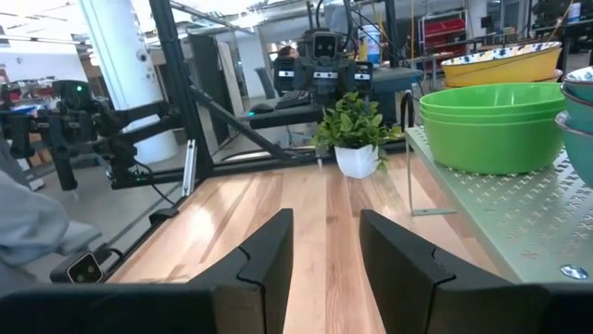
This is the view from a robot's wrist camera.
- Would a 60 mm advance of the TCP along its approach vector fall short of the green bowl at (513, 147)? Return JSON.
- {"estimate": true}
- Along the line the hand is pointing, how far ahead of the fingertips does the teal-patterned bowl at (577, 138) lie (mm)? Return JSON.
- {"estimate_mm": 57}
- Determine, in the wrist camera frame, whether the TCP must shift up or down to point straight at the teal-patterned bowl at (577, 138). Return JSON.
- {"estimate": "up"}
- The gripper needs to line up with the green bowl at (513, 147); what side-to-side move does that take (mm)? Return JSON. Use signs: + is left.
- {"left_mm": -152}
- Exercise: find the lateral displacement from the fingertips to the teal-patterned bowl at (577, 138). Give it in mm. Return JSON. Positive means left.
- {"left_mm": -136}
